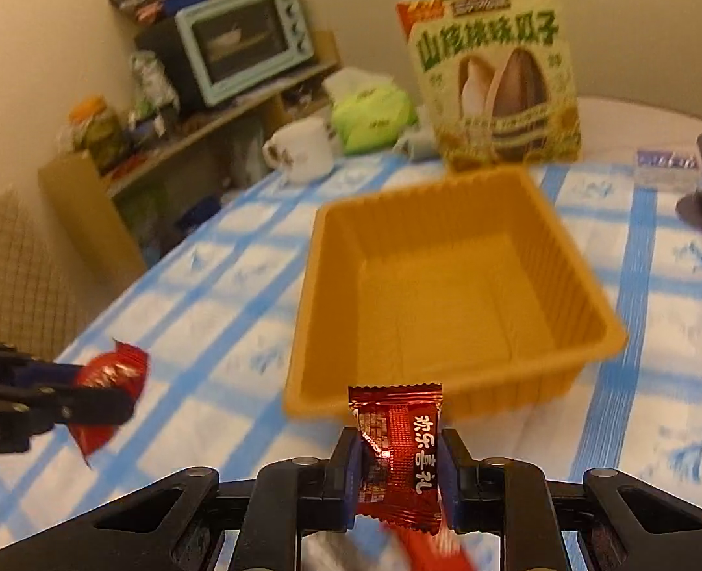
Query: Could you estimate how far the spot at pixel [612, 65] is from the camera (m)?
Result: 1.00 m
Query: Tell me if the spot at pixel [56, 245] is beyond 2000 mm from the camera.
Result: No
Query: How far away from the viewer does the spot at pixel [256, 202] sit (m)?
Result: 0.76 m
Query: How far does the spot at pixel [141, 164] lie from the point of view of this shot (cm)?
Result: 105 cm
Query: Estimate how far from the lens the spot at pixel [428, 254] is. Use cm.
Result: 50 cm
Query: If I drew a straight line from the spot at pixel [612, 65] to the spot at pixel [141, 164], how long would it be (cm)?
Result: 117 cm
